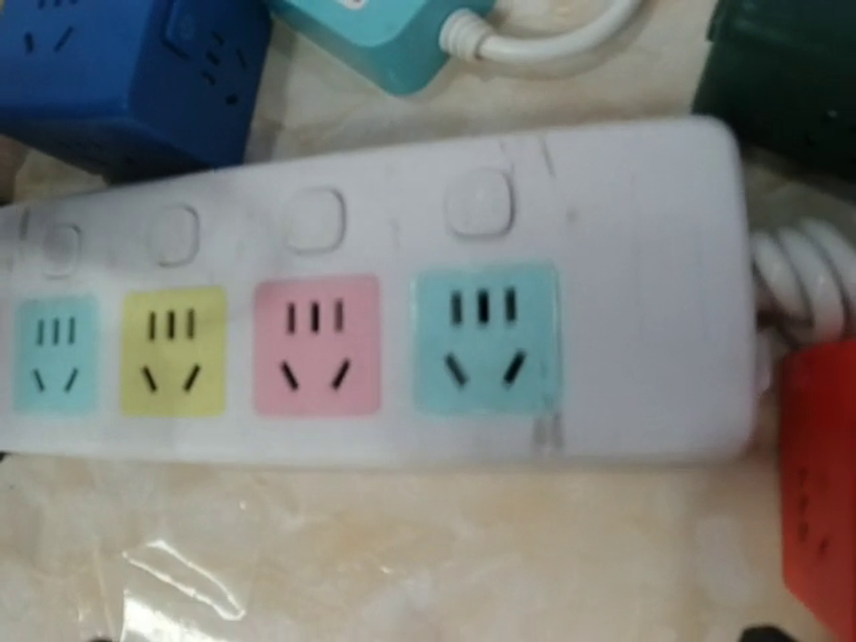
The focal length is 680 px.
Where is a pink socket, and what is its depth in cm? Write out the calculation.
Position in the image: (317, 343)
Endpoints: (317, 278), (317, 416)
Size in the image = 416 - 278 = 138 px
Real size: about 3.2 cm
Distance = focal length * real size / size in the image = 680 * 3.2 / 138 = 15.8 cm
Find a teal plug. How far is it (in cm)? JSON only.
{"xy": [381, 32], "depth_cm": 17.1}
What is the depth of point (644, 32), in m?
0.18
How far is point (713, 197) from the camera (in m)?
0.14
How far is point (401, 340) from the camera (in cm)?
14.9
